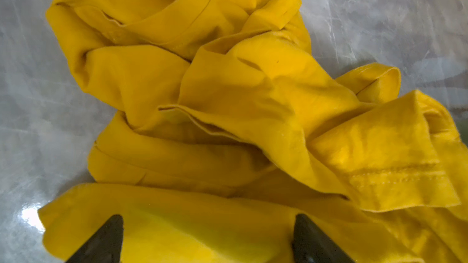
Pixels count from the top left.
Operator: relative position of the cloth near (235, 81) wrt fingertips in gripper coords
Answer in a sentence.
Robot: Move 1.8 cm to the right, 4.6 cm up and 5.7 cm forward.
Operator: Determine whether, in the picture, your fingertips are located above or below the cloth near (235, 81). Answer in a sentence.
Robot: The fingertips appear below the cloth near (235, 81) in the picture.
